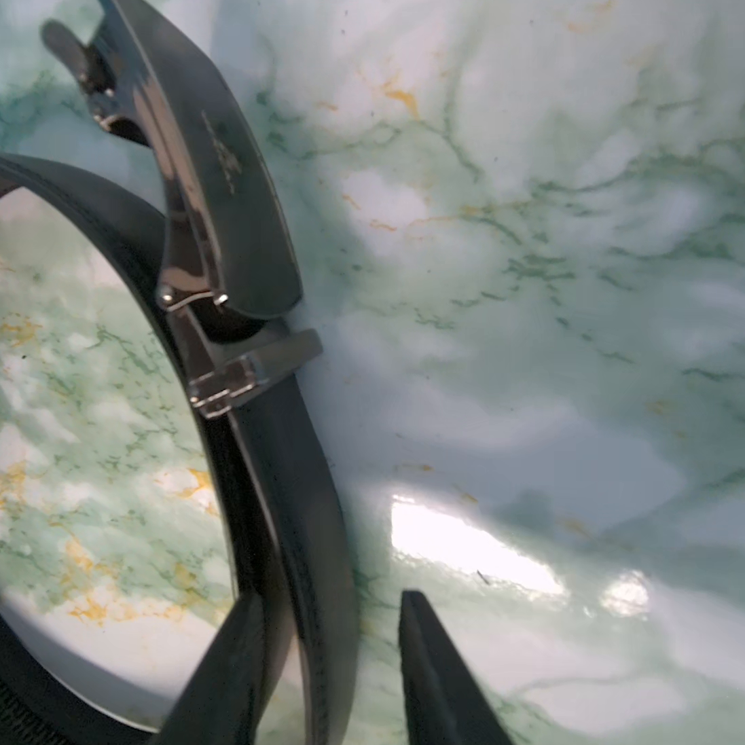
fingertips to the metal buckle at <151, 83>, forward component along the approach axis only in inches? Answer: 1.5 in
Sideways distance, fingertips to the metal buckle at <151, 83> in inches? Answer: 1.3 in to the left
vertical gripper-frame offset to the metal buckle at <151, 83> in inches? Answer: 3.7 in up
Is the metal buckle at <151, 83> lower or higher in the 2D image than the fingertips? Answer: higher
